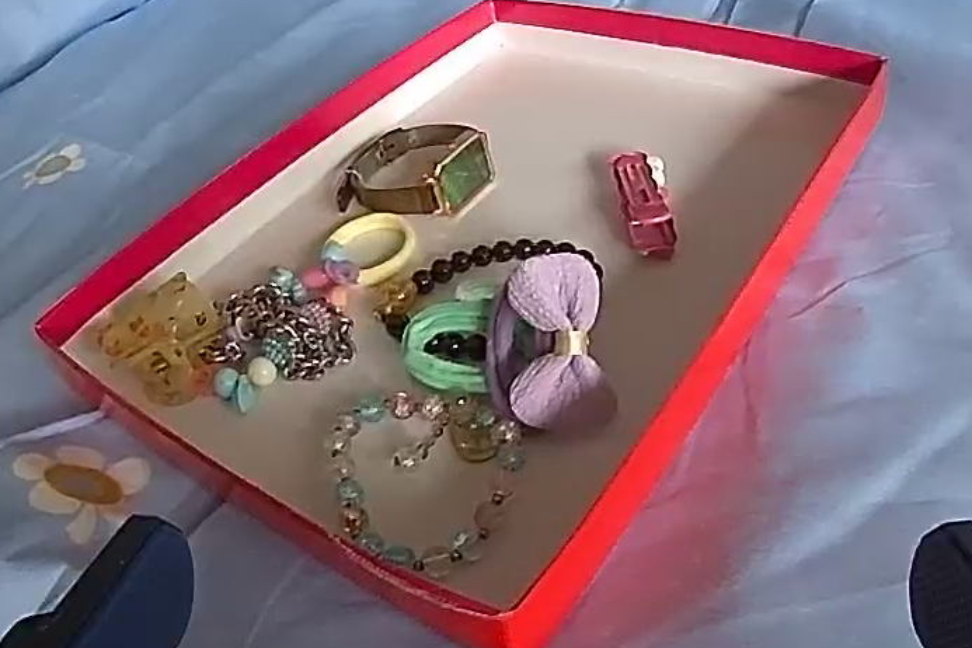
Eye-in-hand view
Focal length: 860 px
Q: Which arrow key, right or left, moves a cursor on this image from the pink clip toward the watch?
A: left B: right
A: A: left
Q: Tallying items from right to left across the image, does the watch get tallied before the pink clip?
A: yes B: no
A: B: no
